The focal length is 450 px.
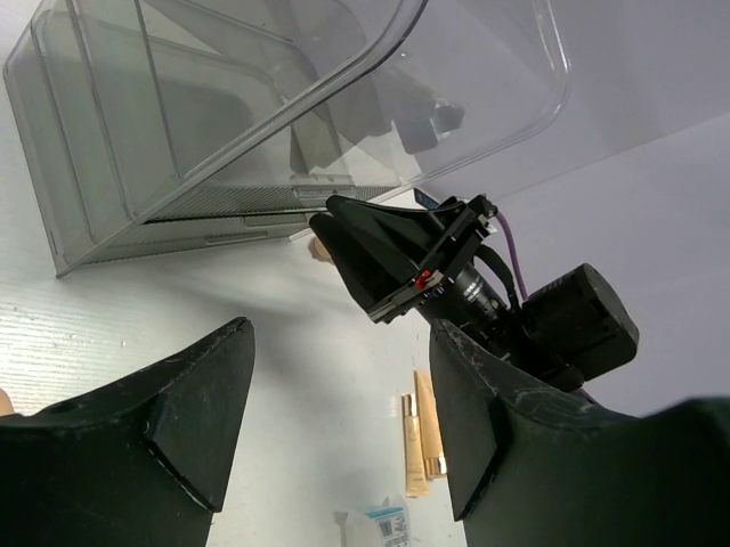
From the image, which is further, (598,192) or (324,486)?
(598,192)

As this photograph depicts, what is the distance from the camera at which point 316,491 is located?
447 mm

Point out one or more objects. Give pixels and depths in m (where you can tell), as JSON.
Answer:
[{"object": "drawer box", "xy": [228, 125]}, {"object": "beige stick", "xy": [410, 438], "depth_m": 0.585}]

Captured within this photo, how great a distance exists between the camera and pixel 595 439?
0.147ft

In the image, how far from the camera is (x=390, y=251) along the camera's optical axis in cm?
30.8

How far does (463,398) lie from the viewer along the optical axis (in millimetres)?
100

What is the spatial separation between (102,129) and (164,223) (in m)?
0.064

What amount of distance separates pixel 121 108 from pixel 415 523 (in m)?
0.547

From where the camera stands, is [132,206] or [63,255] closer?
[132,206]

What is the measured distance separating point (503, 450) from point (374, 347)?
0.522 meters

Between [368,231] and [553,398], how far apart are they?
23.7cm

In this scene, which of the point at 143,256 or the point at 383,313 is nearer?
the point at 383,313

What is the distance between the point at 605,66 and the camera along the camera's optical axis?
571mm

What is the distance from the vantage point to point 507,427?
7.1 centimetres

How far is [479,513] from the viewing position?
0.087 m

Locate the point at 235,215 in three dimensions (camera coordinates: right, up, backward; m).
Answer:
(-0.089, 0.046, -0.331)

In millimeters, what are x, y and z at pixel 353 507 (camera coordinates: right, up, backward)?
(-4, -248, -480)

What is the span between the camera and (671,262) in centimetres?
68.5
